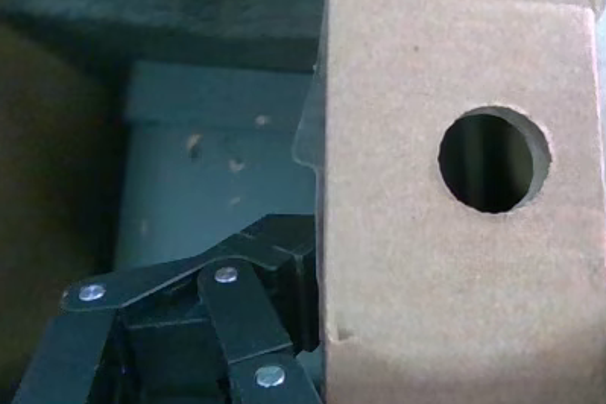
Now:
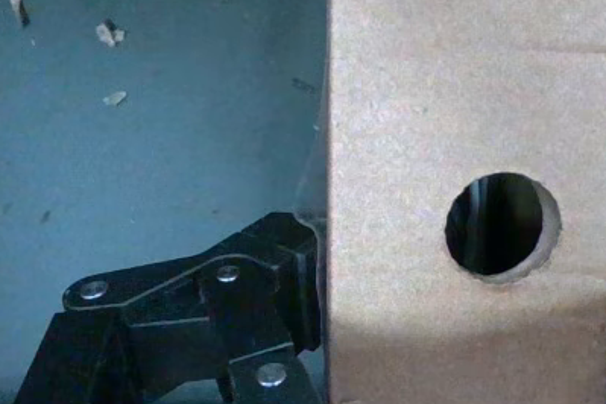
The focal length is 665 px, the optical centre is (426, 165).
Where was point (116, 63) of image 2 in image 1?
[237, 180]
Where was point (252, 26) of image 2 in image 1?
[310, 166]
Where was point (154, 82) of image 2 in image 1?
[255, 193]
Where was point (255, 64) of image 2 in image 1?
[310, 187]
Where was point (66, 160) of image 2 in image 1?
[203, 232]
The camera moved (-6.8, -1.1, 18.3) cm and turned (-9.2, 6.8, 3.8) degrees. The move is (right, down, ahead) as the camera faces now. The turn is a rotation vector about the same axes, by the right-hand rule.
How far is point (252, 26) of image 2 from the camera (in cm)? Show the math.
Same point in image 1: (310, 166)
Lens distortion: small
Without the rotation = (310, 166) rotated by (9.2, -6.8, -3.8) degrees = (221, 68)
Parallax in y = 68 - 26 = 42 px
Pixels from centre = 68 - 165 = -97 px
Depth = (focal length · move down - pixels from centre · move ahead) / parallax = (665 · (-1.1) - (-97) · 18.3) / 42 = (-731.5 - (-1775.1)) / 42 = 1043.6 / 42 = 24.8 cm
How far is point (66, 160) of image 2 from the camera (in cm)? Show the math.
Same point in image 1: (203, 232)
Lens distortion: small
Without the rotation = (203, 232) rotated by (9.2, -6.8, -3.8) degrees = (114, 144)
Parallax in x = 114 - 66 = 48 px
Pixels from centre = 114 - 426 = -312 px
Depth = (focal length · move right - pixels from centre · move ahead) / parallax = (665 · (-6.8) - (-312) · 18.3) / 48 = (-4522 - (-5709.6)) / 48 = 1187.6 / 48 = 24.7 cm
